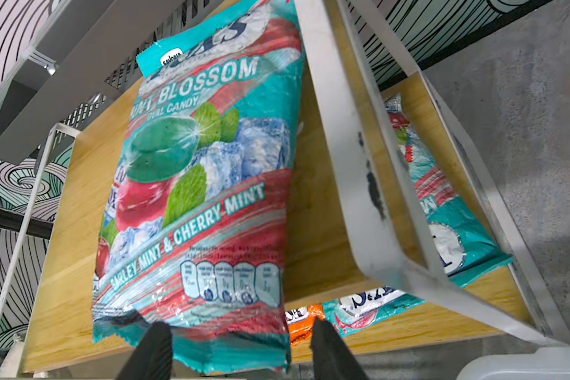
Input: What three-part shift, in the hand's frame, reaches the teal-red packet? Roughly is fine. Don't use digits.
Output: One inch left, zero inches up, two inches forward.
